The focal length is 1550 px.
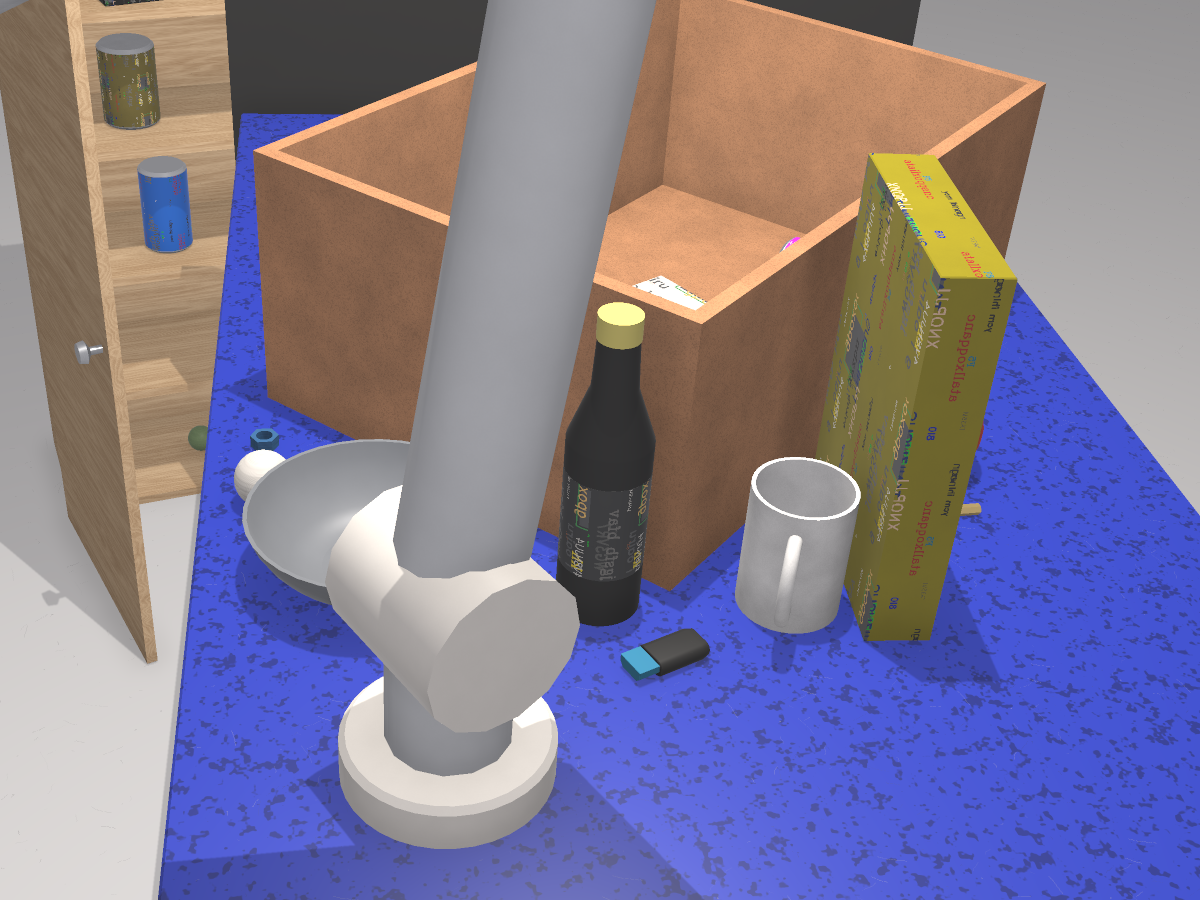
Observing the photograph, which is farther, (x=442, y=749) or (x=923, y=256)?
(x=923, y=256)

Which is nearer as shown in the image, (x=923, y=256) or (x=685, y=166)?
(x=923, y=256)

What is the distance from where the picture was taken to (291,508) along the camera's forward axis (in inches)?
44.45

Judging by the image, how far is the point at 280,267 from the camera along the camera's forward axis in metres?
1.21

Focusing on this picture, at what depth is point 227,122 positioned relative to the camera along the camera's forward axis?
6.978 feet

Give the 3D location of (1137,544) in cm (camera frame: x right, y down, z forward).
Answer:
(41.7, 7.3, 120.6)

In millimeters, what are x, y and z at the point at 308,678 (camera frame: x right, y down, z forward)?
(-191, 150, 1017)

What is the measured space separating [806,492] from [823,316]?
146mm

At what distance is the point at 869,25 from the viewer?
1848 millimetres

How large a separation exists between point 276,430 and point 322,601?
0.25m

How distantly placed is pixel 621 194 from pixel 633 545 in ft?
2.20

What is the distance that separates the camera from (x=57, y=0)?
5.170ft

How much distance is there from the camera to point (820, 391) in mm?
1225

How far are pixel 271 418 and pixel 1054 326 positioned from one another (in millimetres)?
2085

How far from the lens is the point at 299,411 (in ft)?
4.20

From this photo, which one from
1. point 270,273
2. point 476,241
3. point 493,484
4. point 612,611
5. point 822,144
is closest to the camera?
point 476,241

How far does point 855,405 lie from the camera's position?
43.69 inches

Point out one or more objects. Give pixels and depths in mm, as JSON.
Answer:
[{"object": "box", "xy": [911, 385], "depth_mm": 983}, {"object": "bottle", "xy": [608, 477], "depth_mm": 1011}]
